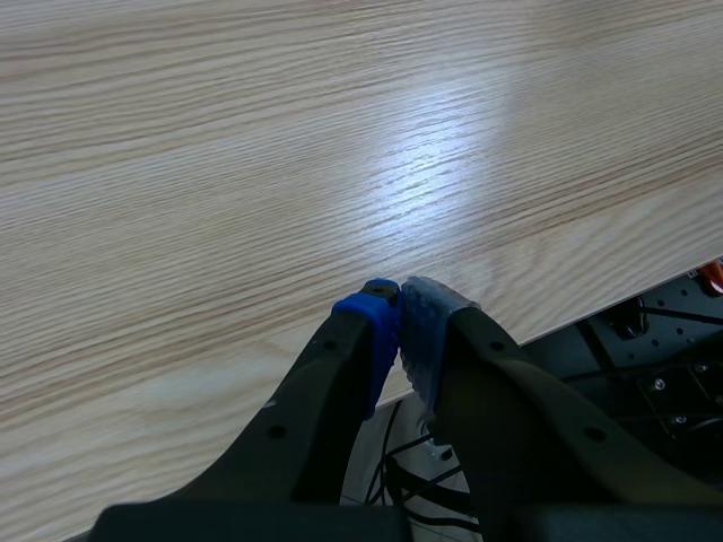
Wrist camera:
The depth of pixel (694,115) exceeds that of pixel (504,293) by 4.8 cm.
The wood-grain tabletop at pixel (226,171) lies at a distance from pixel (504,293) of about 11.6 cm.
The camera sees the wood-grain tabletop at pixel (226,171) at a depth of 17.3 cm.
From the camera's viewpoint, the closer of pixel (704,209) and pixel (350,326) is pixel (350,326).
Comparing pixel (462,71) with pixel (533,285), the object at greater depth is pixel (462,71).
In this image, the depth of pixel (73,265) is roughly 15.2 cm.
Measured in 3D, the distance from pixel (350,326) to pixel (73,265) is 11.2 cm.
